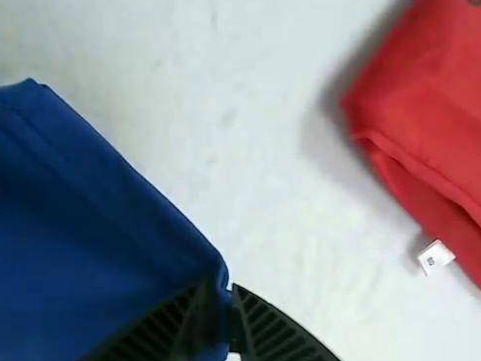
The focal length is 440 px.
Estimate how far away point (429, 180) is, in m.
0.195
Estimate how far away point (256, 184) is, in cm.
21.1
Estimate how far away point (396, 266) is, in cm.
22.7
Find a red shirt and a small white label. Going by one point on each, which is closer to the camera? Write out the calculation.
Red shirt: at (458, 124), depth ≈ 19.9 cm
Small white label: at (436, 257), depth ≈ 22.4 cm
Compare the depths: 19.9 < 22.4
Closer: red shirt
